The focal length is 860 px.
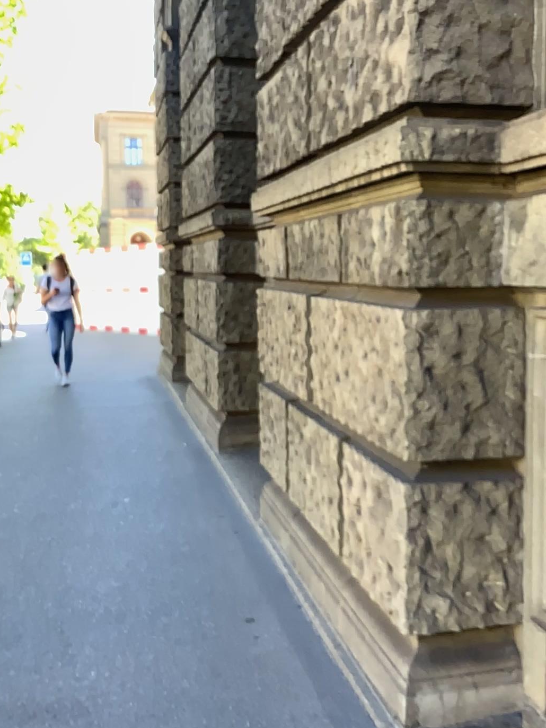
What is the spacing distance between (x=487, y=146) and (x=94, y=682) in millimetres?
2191

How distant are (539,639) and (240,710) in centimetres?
96

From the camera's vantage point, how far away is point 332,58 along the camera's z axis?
2985 millimetres

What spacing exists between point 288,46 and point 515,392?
194cm

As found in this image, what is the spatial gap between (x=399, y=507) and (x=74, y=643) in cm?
154

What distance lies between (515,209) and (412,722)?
60.2 inches

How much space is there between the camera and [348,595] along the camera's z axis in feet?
10.2

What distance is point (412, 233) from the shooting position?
7.81ft

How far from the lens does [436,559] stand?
2507mm

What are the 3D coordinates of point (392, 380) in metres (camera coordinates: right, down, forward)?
(0.35, 0.05, 2.53)

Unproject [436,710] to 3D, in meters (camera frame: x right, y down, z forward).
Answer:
(0.48, 1.03, 2.56)

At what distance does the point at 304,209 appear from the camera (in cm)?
343

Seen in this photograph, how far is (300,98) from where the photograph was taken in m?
3.42

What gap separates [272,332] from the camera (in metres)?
4.20

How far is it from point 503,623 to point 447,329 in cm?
92

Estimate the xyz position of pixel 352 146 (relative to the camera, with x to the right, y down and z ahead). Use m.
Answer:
(0.26, -0.70, 2.75)

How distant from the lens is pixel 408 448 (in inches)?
96.2

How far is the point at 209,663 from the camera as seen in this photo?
10.2ft
